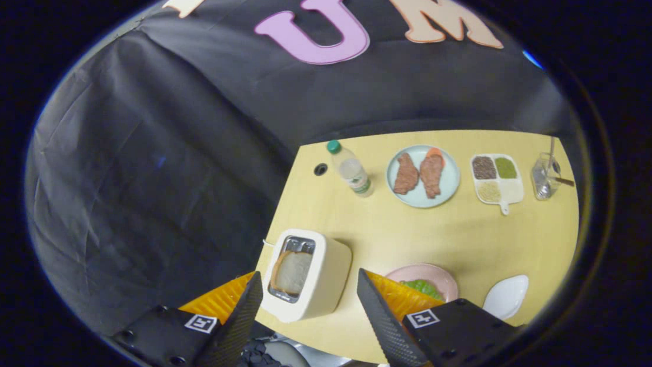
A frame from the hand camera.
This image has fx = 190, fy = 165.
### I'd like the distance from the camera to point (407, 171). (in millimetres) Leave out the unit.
506

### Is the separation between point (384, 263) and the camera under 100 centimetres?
yes

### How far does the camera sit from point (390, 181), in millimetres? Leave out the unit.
515

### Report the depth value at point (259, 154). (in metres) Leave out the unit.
0.788

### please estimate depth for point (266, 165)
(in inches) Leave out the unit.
32.3

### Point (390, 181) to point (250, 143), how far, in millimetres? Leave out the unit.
574

